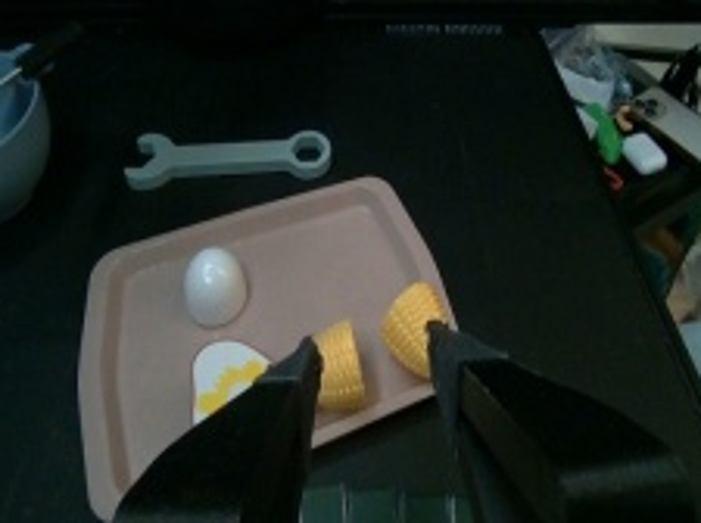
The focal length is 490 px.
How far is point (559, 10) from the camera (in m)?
0.540
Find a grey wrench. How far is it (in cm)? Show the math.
Location: (232, 157)
Edges: (144, 161), (331, 158)
Span in the image = sqrt((331 - 144)^2 + (161 - 158)^2) = 187 px
Physical span: about 14.8 cm
Depth = focal length * physical span / span in the image = 490 * 14.8 / 187 = 38.8 cm
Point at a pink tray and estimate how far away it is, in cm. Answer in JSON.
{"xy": [154, 343], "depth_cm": 30.4}
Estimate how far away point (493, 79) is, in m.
0.484
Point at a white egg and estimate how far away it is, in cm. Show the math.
Location: (213, 275)
Edges: (184, 297), (243, 277)
Span in the image = sqrt((243 - 184)^2 + (297 - 277)^2) = 62 px
Physical span: about 3.8 cm
Depth = focal length * physical span / span in the image = 490 * 3.8 / 62 = 30.0 cm
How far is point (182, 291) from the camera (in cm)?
32.6
